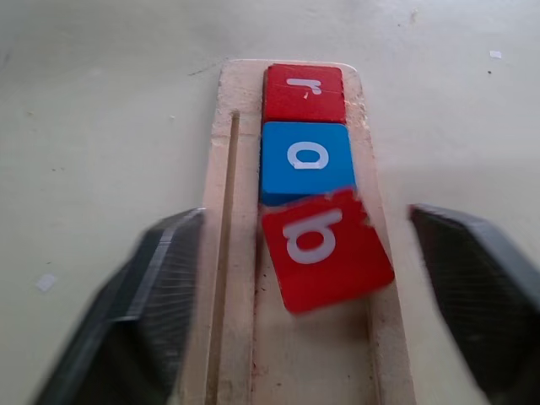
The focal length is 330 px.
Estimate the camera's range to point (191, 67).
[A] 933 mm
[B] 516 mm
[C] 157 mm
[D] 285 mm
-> [C]
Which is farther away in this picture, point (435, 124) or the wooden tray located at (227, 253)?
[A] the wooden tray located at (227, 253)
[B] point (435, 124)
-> [B]
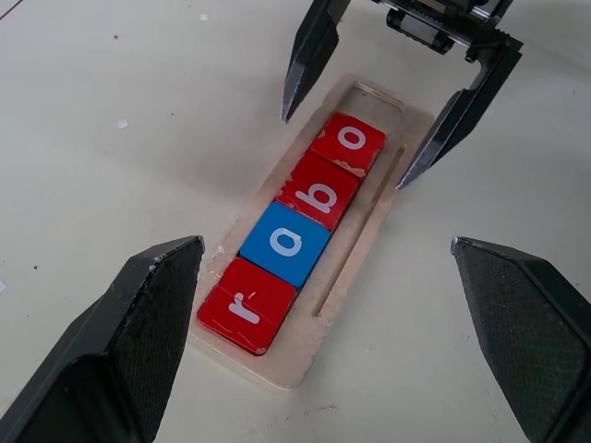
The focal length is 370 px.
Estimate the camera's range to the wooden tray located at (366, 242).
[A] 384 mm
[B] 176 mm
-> [B]
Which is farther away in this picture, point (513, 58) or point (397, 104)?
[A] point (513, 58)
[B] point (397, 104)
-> [B]
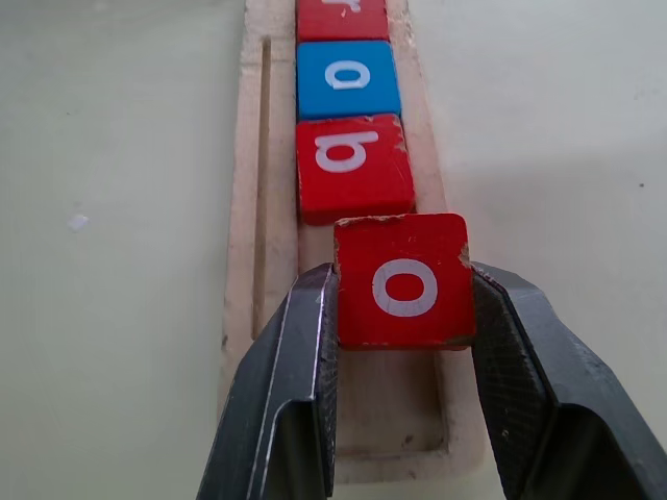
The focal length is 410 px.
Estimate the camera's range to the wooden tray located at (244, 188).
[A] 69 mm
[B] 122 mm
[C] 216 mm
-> [B]
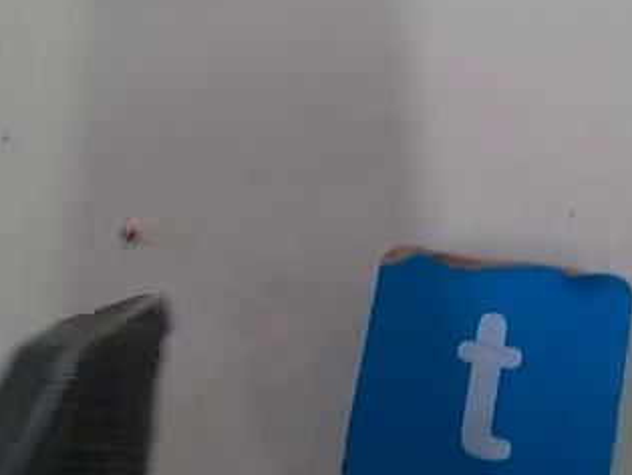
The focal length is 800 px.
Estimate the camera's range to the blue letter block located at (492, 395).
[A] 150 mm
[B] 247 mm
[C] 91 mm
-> [C]
